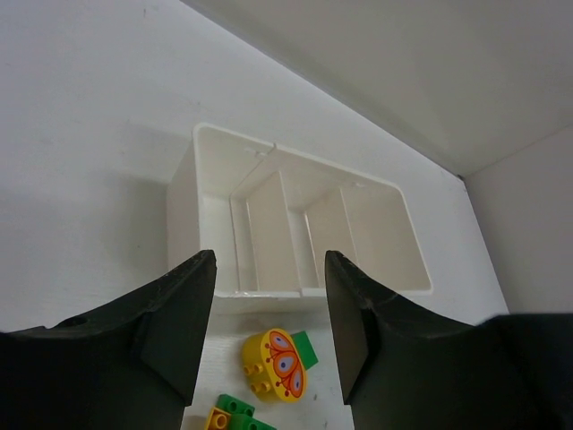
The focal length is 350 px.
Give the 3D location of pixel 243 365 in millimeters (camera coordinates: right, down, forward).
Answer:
(-41, 130, 312)

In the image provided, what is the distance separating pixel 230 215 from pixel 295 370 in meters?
0.167

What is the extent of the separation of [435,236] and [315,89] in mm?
350

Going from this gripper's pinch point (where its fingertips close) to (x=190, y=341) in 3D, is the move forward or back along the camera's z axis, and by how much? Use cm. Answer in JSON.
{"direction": "back", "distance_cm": 3.9}

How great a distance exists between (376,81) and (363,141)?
0.115 m

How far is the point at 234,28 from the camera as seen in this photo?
1.712 ft

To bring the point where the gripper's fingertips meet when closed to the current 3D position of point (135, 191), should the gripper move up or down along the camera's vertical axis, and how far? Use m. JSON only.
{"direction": "up", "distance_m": 0.042}

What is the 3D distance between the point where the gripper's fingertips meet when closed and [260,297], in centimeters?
10.5

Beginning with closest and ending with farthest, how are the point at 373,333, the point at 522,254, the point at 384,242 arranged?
the point at 373,333 < the point at 384,242 < the point at 522,254

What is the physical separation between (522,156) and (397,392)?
0.961 metres

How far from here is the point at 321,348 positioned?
1.239 ft

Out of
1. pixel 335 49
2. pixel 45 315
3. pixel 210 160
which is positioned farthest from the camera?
pixel 335 49

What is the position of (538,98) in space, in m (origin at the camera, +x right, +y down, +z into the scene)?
(0.507, -0.245, 0.701)

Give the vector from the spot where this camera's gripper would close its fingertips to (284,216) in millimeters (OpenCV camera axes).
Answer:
(2, -20, 183)

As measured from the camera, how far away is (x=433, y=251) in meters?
0.631

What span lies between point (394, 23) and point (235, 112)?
30.5 cm

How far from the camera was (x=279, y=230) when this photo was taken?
336 millimetres

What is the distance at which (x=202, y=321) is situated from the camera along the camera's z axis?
12.7 cm

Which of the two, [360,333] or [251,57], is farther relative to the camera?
[251,57]

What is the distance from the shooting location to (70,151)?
0.970ft

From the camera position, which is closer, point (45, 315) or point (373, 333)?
point (373, 333)

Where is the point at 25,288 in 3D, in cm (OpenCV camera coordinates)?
(-18.1, 4.7, 23.8)

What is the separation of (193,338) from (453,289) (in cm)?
60.5

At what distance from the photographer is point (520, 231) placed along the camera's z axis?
79.3 cm

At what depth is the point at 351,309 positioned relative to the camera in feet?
0.320

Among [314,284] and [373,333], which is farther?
[314,284]

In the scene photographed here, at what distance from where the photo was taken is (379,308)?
8.3 centimetres
